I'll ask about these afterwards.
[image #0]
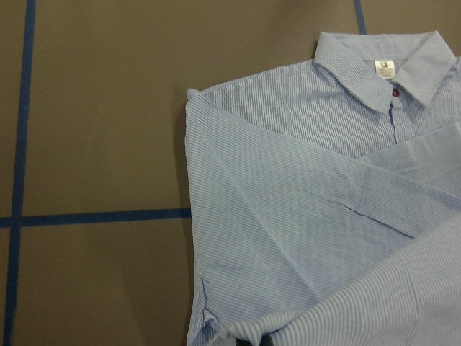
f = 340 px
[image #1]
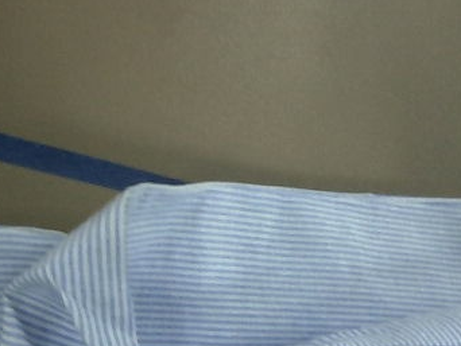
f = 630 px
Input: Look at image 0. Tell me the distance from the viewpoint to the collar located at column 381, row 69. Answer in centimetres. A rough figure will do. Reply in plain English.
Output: Close to 42 cm.
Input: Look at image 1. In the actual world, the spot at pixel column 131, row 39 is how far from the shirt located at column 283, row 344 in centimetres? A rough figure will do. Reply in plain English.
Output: It's about 13 cm.
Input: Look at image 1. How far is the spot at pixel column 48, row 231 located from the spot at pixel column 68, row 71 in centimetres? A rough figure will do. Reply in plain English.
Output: About 6 cm.
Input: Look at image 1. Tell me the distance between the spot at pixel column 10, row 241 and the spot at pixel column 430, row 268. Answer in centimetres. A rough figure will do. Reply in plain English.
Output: About 17 cm.
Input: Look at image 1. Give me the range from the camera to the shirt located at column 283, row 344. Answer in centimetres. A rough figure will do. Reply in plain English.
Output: It's about 24 cm away.
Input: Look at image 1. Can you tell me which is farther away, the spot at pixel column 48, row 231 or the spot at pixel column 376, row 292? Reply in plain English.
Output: It's the spot at pixel column 376, row 292.
